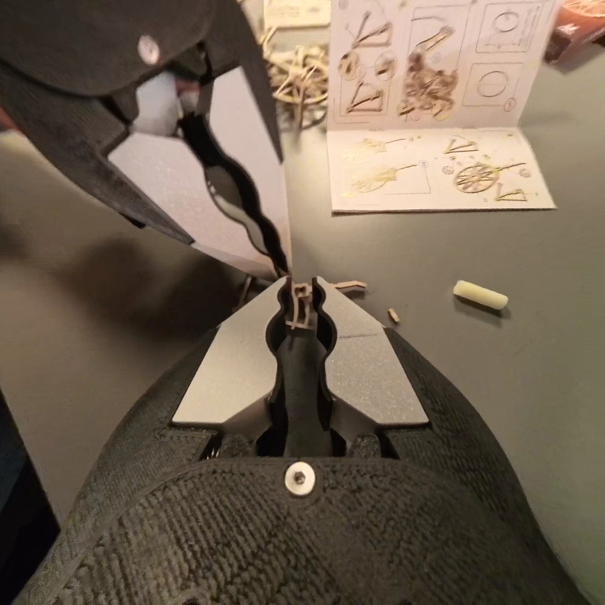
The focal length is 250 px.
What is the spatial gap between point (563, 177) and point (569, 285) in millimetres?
97

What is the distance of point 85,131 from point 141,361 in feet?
0.389

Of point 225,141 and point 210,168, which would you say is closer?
point 225,141

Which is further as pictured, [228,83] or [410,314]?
[410,314]

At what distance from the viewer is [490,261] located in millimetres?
173

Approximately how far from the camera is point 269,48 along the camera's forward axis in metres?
0.269

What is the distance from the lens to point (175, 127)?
11.6cm

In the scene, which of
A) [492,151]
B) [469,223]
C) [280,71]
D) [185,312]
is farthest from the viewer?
[280,71]

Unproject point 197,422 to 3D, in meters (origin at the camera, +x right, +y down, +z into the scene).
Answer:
(-0.027, 0.030, 0.064)

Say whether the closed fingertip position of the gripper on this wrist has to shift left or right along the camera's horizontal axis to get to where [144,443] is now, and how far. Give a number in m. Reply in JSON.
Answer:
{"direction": "left", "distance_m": 0.037}

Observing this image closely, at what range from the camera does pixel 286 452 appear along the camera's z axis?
13.4cm

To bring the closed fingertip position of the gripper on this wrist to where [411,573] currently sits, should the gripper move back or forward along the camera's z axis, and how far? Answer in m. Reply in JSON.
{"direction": "back", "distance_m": 0.114}

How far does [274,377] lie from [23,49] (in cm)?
11.1

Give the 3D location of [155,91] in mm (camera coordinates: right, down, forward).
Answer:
(-58, -83, 100)

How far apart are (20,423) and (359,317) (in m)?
0.194

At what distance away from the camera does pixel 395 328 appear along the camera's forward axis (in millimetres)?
157

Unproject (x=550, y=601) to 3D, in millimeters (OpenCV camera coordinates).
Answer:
(37, 45, 38)

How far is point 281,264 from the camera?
15.6cm

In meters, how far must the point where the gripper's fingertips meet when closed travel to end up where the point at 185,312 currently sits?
0.079

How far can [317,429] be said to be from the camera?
0.137m

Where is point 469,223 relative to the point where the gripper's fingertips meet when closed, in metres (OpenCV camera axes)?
(0.122, -0.044, 0.032)

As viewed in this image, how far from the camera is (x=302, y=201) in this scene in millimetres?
195

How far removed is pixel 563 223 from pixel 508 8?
16.2 centimetres

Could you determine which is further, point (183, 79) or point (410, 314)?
point (410, 314)

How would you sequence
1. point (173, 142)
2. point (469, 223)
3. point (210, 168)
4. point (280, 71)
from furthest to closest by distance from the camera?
point (280, 71)
point (469, 223)
point (210, 168)
point (173, 142)

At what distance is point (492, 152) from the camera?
0.208 m

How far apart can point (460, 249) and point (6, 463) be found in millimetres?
379
